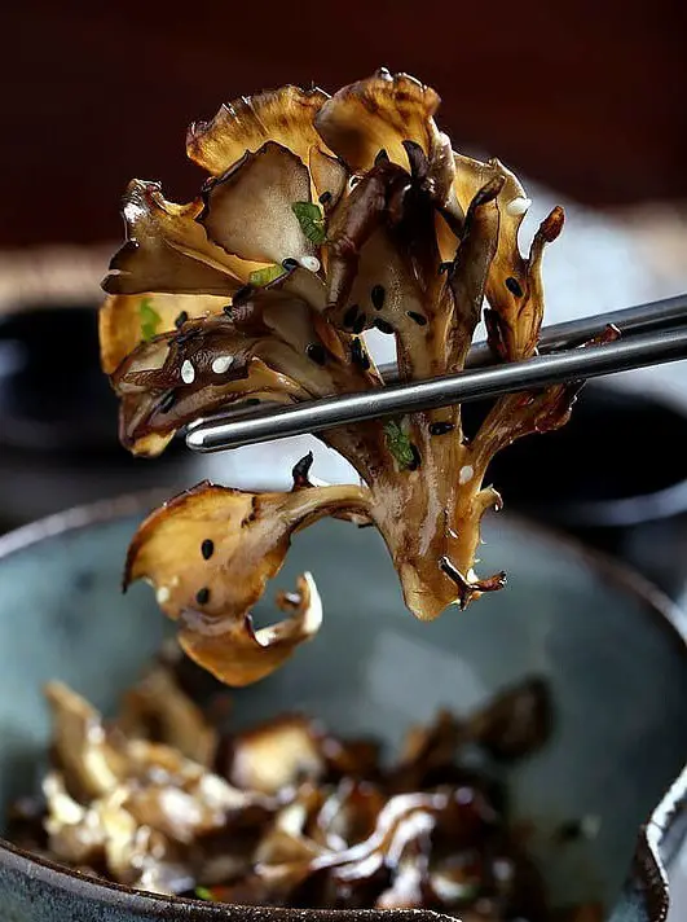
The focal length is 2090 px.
Looking at this photo, is point (643,662) or point (282,347) farther from where the picture was taken? Answer in a sentence.
The farther one is point (643,662).
The roasted maitake mushroom at (298,334) is how far from the camera? Tell me briefly.
Maybe 286 millimeters.
Does point (175,592) appear closer to the camera than point (590,762) in this picture? (yes/no)
yes
Say how far the roasted maitake mushroom at (298,334) is from point (643,662). Answer in a sentence.
I'd say 110 millimeters.
Quick check: how far is point (282,347) from point (590,762)? Tell me briefly.
127 millimeters
